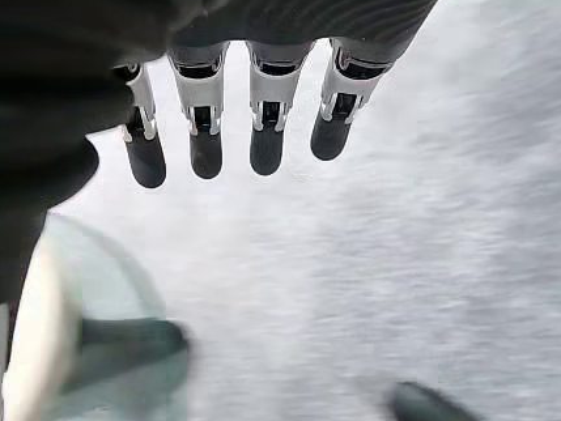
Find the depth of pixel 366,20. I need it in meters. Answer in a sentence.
From where the picture was taken, pixel 366,20 is about 0.110 meters away.
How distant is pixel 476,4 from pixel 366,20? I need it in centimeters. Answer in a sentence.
A straight line from pixel 366,20 to pixel 476,4 would be 78.6 centimeters long.
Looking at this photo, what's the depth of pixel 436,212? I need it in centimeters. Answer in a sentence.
Along the camera's viewing axis, pixel 436,212 is 63.4 centimeters out.
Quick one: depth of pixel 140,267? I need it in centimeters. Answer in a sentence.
The distance from the camera to pixel 140,267 is 74.2 centimeters.
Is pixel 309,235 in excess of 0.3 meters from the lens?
yes
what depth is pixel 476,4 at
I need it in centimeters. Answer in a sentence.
The estimated depth of pixel 476,4 from the camera is 77.5 centimeters.
